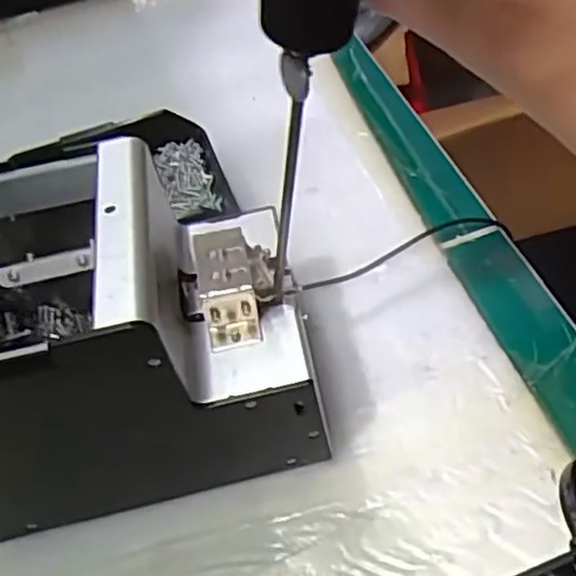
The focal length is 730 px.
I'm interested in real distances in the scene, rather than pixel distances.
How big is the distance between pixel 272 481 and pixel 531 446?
0.450 ft

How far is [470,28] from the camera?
0.23 meters

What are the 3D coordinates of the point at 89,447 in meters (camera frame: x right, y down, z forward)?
(-0.089, 0.073, 0.342)

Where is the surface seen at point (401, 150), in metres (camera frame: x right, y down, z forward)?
(0.088, -0.106, 0.553)

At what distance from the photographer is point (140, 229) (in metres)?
0.33

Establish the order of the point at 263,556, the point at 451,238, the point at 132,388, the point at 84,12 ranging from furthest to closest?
the point at 84,12 → the point at 451,238 → the point at 263,556 → the point at 132,388

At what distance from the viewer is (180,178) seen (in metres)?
0.52

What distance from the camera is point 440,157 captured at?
0.55 m

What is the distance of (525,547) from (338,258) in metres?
0.22

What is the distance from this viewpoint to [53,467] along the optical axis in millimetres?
349

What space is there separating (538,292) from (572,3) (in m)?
0.24

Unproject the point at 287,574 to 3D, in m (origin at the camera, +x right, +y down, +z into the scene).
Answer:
(0.000, 0.138, 0.354)

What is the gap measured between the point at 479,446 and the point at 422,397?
44mm

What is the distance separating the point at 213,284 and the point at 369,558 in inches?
6.01

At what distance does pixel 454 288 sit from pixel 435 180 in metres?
0.11

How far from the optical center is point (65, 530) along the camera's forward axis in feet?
1.28

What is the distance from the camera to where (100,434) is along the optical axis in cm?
33.6

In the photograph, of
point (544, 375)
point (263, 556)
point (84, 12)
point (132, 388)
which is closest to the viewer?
point (132, 388)

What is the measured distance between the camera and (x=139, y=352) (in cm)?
29.8

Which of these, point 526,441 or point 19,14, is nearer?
point 526,441

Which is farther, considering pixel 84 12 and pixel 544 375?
pixel 84 12

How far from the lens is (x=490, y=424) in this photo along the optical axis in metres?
0.38

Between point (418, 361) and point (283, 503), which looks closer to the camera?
point (283, 503)
